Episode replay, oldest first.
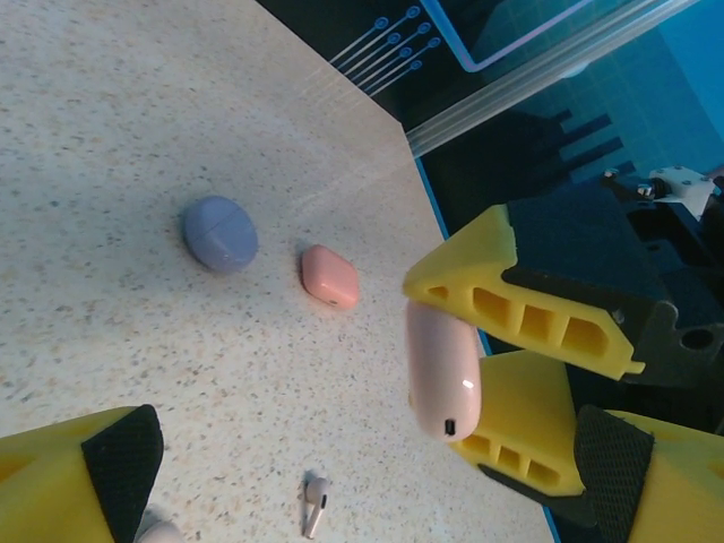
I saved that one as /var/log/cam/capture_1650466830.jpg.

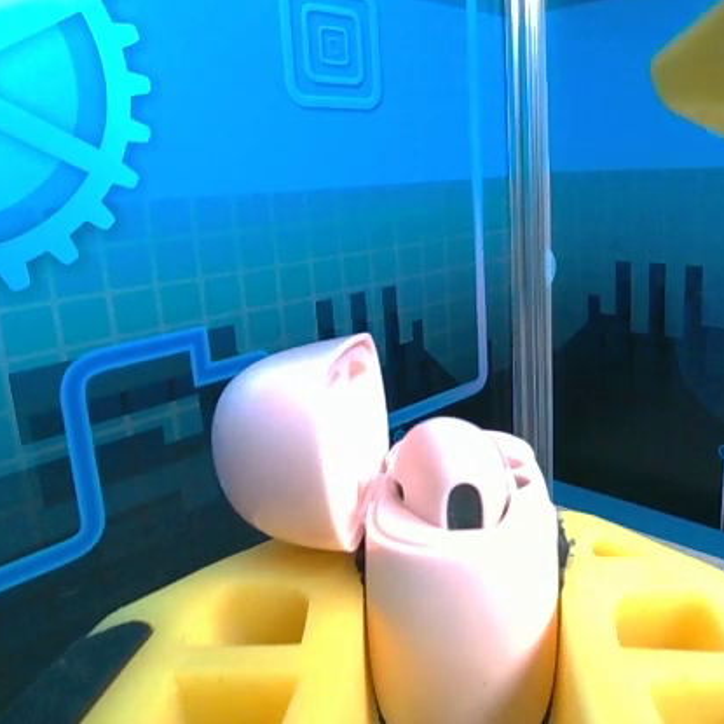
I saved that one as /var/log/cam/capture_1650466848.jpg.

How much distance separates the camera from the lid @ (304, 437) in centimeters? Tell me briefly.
It's about 7.1 centimetres away.
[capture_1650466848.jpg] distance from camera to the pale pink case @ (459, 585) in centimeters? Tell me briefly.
Looks like 6.6 centimetres.
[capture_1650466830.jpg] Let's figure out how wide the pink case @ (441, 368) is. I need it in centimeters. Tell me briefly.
About 2.1 centimetres.
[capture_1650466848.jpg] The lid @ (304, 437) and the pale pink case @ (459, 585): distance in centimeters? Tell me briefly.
About 2.2 centimetres apart.
